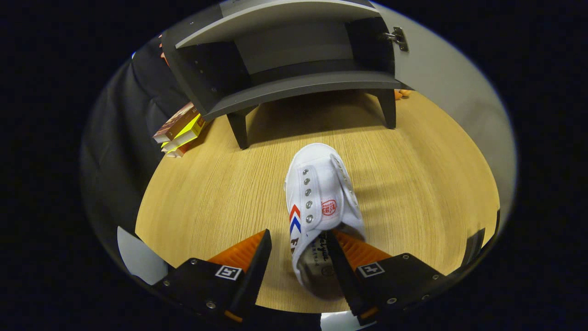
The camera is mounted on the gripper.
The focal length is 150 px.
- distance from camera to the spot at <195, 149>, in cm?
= 34.9
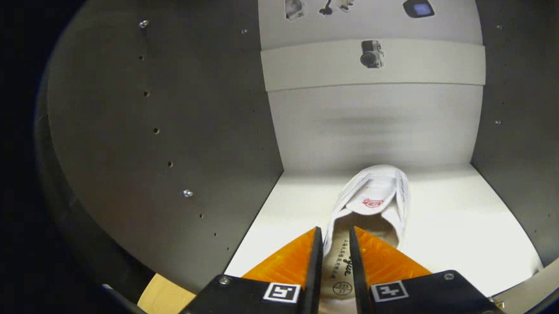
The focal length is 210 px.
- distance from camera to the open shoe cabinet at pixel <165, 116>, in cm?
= 15.1
